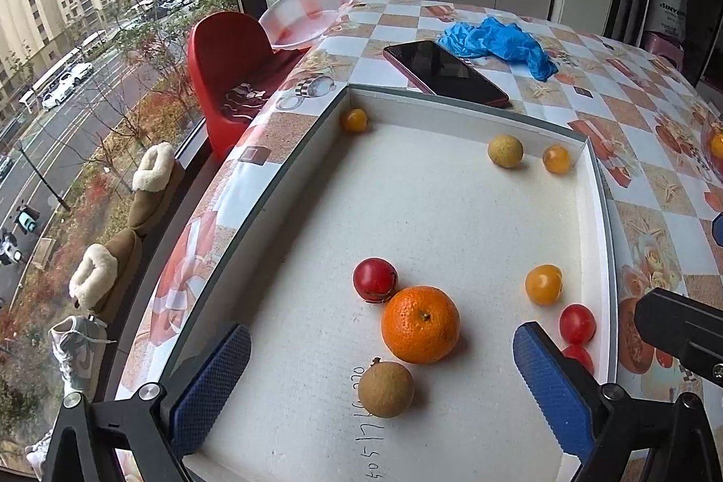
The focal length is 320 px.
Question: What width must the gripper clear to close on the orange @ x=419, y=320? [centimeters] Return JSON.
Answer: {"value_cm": 3.5}

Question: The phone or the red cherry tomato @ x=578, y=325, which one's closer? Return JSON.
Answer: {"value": "red cherry tomato"}

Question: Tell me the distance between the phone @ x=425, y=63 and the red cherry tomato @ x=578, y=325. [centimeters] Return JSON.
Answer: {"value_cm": 30.6}

